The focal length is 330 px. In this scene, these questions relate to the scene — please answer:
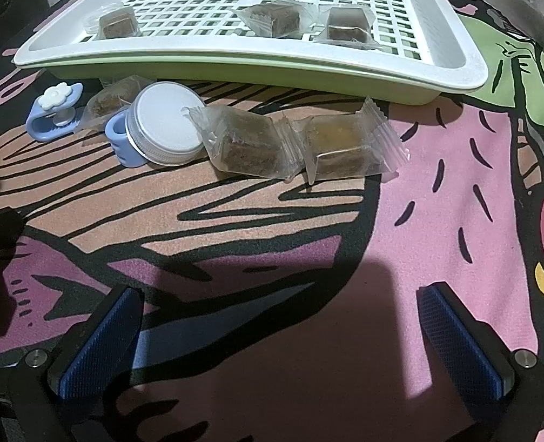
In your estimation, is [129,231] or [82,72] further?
[82,72]

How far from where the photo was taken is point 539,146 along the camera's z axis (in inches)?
5.90

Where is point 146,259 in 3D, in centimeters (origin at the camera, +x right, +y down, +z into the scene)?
(-5.0, 1.6, 12.5)

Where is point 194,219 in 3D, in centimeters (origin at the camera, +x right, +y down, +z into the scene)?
(-3.2, -0.1, 13.5)

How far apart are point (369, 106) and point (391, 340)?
0.098 metres

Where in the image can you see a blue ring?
(122,140)

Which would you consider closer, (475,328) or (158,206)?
(475,328)

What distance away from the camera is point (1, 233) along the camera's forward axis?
12.0cm

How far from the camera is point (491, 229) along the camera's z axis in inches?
4.90

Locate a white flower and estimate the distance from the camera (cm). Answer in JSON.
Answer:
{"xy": [54, 96], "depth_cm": 14.9}

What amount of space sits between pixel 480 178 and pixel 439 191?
0.027 metres

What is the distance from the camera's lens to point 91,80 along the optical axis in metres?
0.196

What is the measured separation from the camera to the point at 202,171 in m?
0.148

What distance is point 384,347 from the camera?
0.104m

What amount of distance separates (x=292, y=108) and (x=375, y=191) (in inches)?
2.54

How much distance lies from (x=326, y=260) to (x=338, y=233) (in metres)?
0.013

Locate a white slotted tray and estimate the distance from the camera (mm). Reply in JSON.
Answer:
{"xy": [222, 46], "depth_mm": 139}

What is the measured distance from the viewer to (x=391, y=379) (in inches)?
3.86

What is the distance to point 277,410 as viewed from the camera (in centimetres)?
9.5

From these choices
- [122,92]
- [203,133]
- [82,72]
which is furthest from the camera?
[82,72]

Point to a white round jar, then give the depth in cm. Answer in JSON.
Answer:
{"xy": [166, 127], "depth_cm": 13.3}
